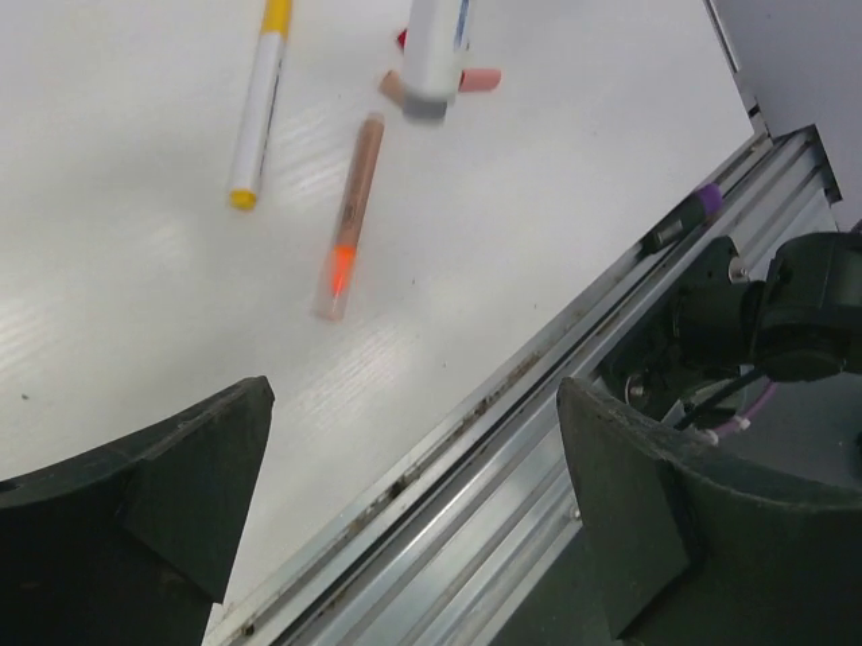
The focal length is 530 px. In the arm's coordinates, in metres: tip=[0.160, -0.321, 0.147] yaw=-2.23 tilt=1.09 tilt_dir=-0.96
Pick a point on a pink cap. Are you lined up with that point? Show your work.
Pink cap: at (477, 80)
Spot straight below the gripper: (288, 390)
Gap right in the picture ≈ 0.110 m
Gap up in the picture ≈ 0.196 m
Picture right, in the arm's axes = (cos(yaw), sin(yaw)) = (cos(-2.23), sin(-2.23)) = (-0.612, -0.790)
Picture up, in the arm's axes = (-sin(yaw), cos(yaw)) = (0.790, -0.612)
Move = gap right * picture right + gap up * picture up = 0.110 * (-0.612, -0.790) + 0.196 * (0.790, -0.612) = (0.088, -0.207) m
Target = tip + move = (0.160, -0.321) + (0.088, -0.207) = (0.248, -0.528) m
Length of the move = sqrt(0.088^2 + (-0.207)^2) = 0.225 m
Lined up (within 0.02 m)? 0.225 >= 0.02, so no
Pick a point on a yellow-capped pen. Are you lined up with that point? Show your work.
Yellow-capped pen: at (247, 171)
Spot straight below the gripper: (288, 390)
Gap right in the picture ≈ -0.027 m
Gap up in the picture ≈ 0.107 m
Picture right, in the arm's axes = (cos(yaw), sin(yaw)) = (cos(-2.23), sin(-2.23)) = (-0.612, -0.790)
Picture up, in the arm's axes = (-sin(yaw), cos(yaw)) = (0.790, -0.612)
Move = gap right * picture right + gap up * picture up = -0.027 * (-0.612, -0.790) + 0.107 * (0.790, -0.612) = (0.101, -0.044) m
Target = tip + move = (0.160, -0.321) + (0.101, -0.044) = (0.261, -0.365) m
Length of the move = sqrt(0.101^2 + (-0.044)^2) = 0.110 m
Lined up (within 0.02 m)? 0.110 >= 0.02, so no
